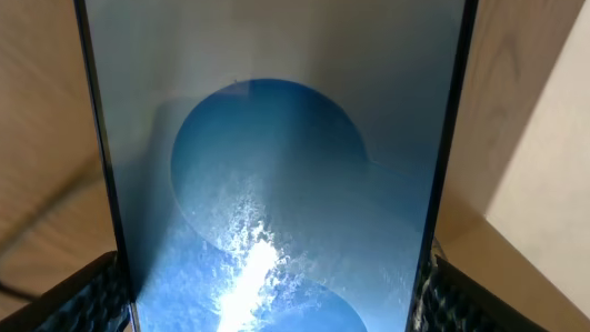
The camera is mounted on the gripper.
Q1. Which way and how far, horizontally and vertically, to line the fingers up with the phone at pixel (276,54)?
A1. right 0.00 metres; up 0.06 metres

